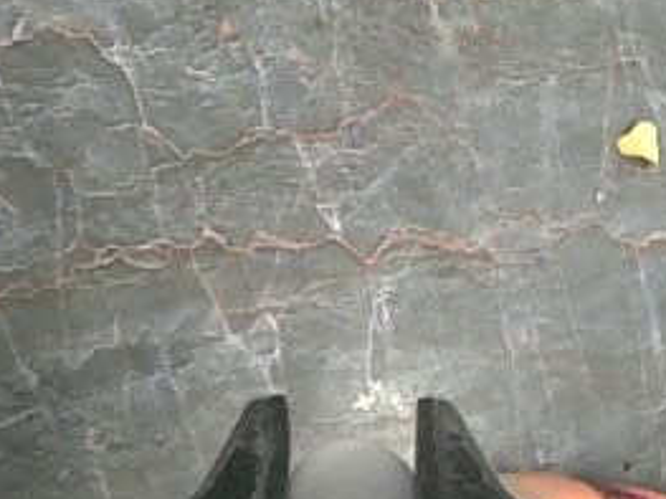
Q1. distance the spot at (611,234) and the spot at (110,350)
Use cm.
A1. Measured in 3D, the distance from the spot at (611,234) to the spot at (110,350) is 12.0 cm.

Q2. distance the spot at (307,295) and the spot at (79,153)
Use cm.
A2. Measured in 3D, the distance from the spot at (307,295) to the spot at (79,153) is 4.7 cm.

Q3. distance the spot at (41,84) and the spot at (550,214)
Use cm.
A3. Measured in 3D, the distance from the spot at (41,84) to the spot at (550,214) is 11.0 cm.

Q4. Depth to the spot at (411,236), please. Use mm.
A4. The distance between the lens and the spot at (411,236) is 211 mm.

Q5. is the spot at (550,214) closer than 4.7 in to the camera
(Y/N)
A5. N

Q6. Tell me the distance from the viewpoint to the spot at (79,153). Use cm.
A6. Relative to the camera, the spot at (79,153) sits at a depth of 17.6 cm.

